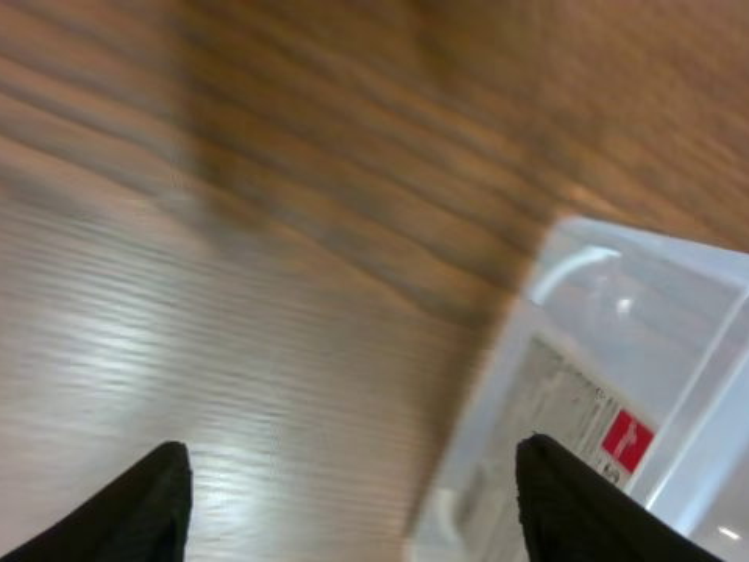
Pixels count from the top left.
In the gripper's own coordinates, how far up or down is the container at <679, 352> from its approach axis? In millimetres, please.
58 millimetres down
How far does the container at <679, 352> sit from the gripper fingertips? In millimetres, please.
195 millimetres
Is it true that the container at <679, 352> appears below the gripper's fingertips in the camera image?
no
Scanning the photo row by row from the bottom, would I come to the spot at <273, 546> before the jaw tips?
yes
